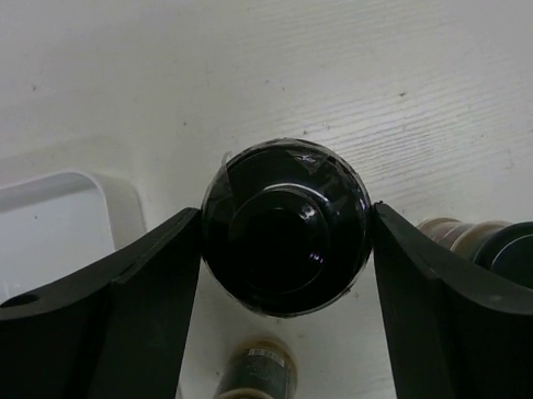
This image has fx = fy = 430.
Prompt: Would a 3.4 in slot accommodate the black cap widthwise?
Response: yes

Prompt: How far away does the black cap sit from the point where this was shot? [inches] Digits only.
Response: 4.9

